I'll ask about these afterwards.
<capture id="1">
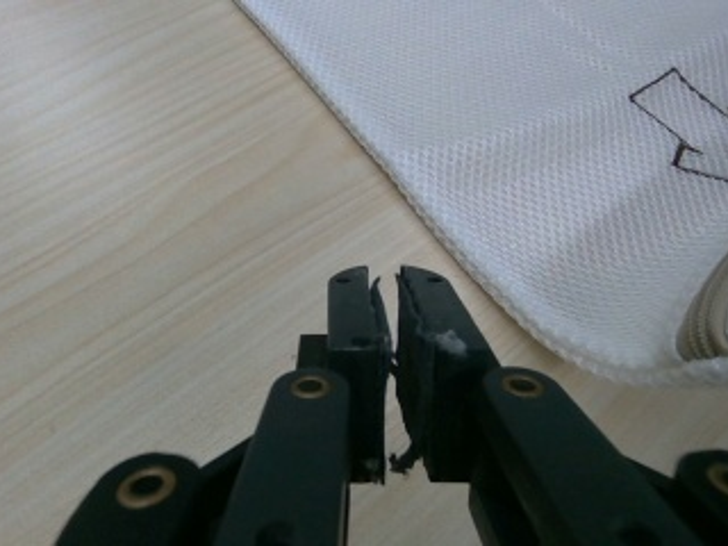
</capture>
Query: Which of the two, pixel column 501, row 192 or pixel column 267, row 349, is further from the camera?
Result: pixel column 501, row 192
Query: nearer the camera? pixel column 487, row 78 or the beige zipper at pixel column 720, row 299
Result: the beige zipper at pixel column 720, row 299
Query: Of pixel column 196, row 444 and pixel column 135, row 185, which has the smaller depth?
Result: pixel column 196, row 444
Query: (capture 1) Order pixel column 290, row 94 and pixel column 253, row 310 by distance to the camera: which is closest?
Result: pixel column 253, row 310
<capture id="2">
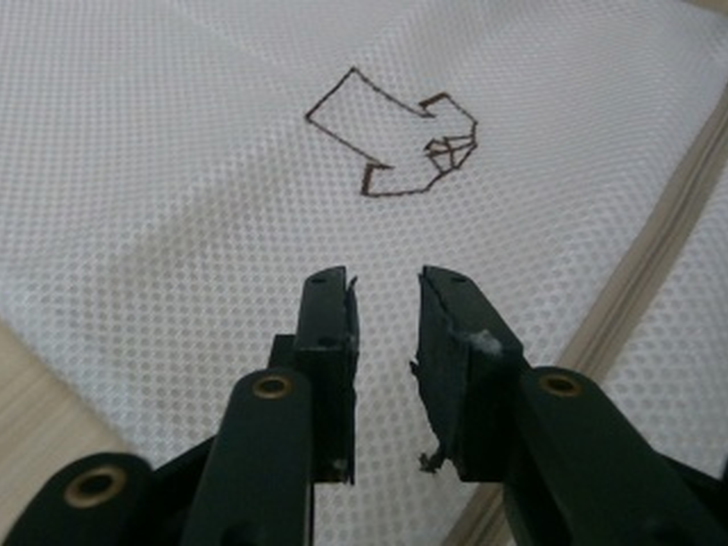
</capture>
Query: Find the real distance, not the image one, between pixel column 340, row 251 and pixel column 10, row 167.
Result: 12.9 centimeters
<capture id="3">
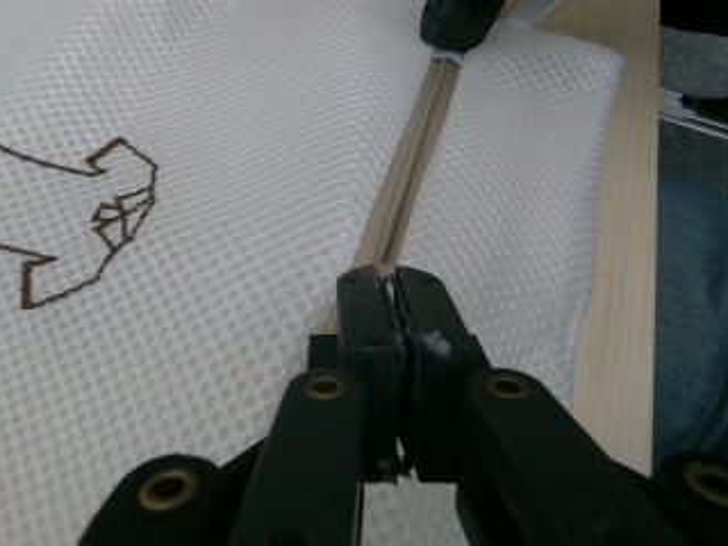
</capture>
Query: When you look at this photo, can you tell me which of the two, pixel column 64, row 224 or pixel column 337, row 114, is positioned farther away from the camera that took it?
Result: pixel column 337, row 114
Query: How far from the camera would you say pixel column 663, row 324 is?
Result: 25.1 centimeters
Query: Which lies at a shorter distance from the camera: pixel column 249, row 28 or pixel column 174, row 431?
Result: pixel column 174, row 431
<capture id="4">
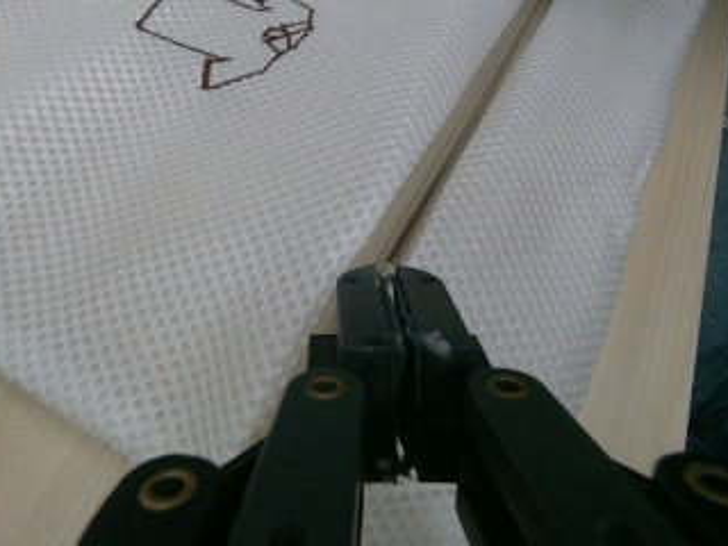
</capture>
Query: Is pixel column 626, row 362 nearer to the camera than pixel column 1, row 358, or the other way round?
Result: pixel column 1, row 358
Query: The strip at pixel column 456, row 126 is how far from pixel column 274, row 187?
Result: 7.7 centimeters
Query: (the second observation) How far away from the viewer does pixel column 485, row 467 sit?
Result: 7.3 centimeters
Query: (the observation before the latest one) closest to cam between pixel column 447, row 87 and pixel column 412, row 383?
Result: pixel column 412, row 383
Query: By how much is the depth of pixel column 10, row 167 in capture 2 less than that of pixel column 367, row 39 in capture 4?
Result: 2.8 centimeters
